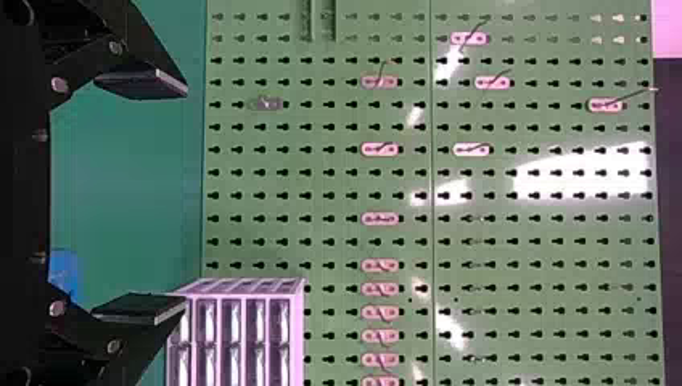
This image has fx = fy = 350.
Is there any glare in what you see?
Yes, bright white reflections show on the green board in several places.
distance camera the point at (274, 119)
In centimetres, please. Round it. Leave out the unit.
76
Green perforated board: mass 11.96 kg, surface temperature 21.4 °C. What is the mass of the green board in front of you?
The green board's mass is given as 11.96 kg.
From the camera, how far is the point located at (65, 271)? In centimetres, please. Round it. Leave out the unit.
24
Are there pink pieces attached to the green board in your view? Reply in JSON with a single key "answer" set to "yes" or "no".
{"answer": "yes"}
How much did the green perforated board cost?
I can't tell what the board cost from a photo.
